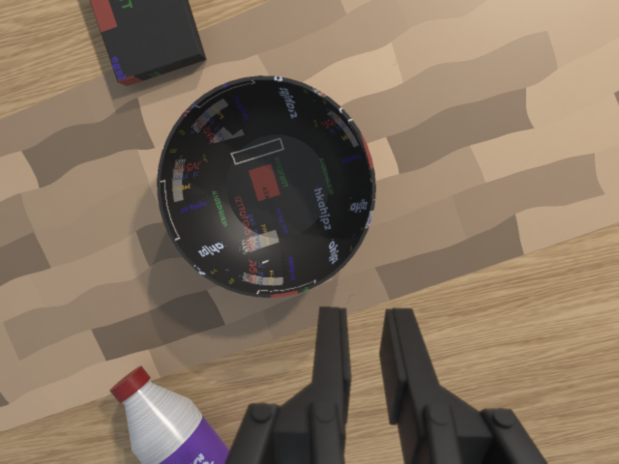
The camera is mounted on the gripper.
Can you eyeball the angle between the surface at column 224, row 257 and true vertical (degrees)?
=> 28
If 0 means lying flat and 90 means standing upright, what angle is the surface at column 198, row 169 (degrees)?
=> 52
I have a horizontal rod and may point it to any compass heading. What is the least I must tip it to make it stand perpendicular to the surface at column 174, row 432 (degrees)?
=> 46
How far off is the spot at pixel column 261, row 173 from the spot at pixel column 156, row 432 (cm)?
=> 22.3
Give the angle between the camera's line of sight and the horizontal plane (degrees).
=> 80
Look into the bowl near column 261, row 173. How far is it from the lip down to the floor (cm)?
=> 5.9
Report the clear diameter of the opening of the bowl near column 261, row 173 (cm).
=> 14.7
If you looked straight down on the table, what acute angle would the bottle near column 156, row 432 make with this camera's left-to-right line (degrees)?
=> 55
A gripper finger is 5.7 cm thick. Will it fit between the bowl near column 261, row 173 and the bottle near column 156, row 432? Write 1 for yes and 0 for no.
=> 1
